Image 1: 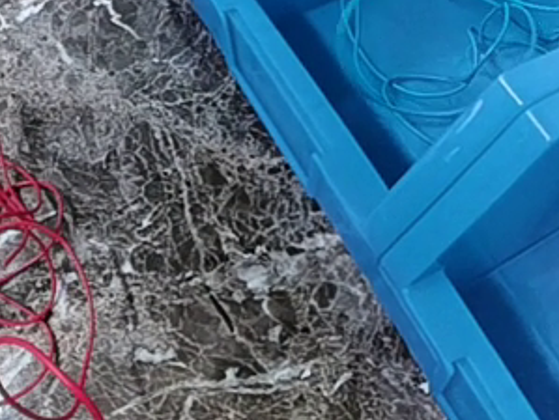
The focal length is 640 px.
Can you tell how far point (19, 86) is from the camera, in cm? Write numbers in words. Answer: twenty-nine centimetres
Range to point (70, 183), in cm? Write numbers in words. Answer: twenty-seven centimetres
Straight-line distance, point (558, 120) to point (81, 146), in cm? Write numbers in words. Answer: twenty centimetres
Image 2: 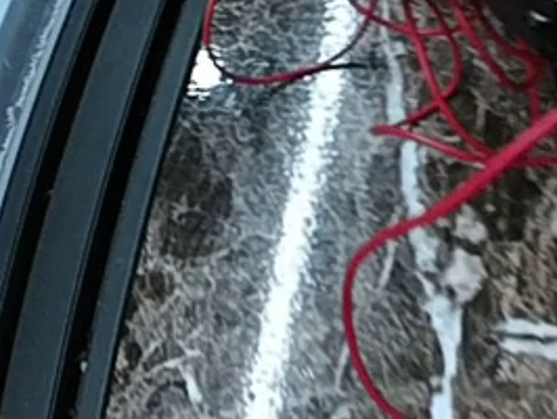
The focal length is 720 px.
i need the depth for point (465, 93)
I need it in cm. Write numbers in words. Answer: twenty centimetres
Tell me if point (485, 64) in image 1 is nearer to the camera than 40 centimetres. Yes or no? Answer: yes
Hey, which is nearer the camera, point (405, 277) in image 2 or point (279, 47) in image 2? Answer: point (405, 277) in image 2
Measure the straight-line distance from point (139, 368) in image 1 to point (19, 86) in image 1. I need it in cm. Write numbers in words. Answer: fifteen centimetres
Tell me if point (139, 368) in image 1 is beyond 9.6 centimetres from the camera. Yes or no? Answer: yes
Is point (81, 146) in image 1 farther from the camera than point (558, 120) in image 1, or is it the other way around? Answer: point (81, 146) in image 1
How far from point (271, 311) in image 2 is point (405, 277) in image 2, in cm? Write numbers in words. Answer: four centimetres
